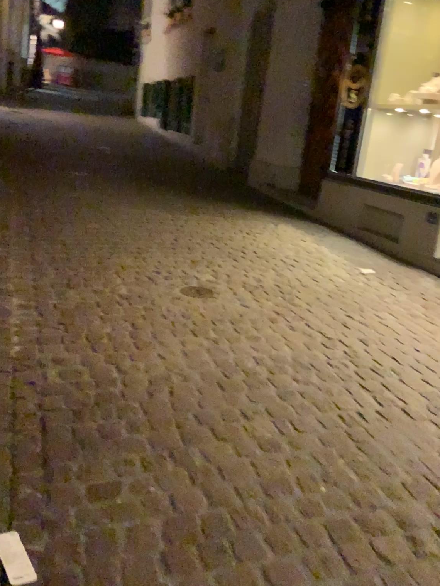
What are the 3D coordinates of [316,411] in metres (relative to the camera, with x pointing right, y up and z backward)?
(0.37, -0.46, -2.41)

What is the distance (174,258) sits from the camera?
413cm

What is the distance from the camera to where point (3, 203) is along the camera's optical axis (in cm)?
498

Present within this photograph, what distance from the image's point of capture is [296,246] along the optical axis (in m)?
4.74

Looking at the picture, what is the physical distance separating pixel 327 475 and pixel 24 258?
8.16 ft

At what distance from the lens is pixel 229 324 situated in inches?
124

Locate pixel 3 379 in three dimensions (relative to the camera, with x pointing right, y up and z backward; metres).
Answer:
(-0.84, -0.34, -2.41)

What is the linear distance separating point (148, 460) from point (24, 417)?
0.50m

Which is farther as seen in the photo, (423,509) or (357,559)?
(423,509)

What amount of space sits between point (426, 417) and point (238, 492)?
3.03 ft

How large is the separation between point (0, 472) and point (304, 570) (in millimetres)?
948

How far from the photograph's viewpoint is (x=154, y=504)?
1837 millimetres

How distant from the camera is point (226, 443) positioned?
2153 millimetres

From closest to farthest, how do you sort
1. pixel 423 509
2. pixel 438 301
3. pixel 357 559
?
pixel 357 559 < pixel 423 509 < pixel 438 301

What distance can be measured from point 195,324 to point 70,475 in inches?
50.6

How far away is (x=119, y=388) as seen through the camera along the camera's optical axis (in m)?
2.44

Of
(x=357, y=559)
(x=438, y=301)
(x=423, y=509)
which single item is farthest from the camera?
(x=438, y=301)

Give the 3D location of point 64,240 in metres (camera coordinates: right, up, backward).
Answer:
(-1.07, 0.36, -4.23)

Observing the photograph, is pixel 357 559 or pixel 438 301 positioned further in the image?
pixel 438 301

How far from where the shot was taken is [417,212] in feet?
14.8

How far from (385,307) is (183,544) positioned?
2.29m

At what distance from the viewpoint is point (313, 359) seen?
113 inches
